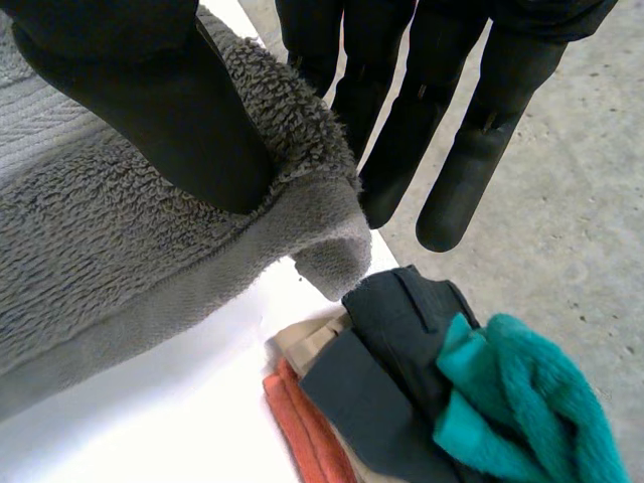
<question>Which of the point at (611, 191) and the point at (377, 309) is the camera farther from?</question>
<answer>the point at (611, 191)</answer>
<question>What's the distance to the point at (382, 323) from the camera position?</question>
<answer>0.28 m</answer>
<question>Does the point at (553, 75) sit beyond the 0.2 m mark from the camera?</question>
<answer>yes</answer>
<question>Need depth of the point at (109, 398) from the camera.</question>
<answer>0.24 m</answer>
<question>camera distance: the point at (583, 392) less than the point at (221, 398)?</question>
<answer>yes</answer>
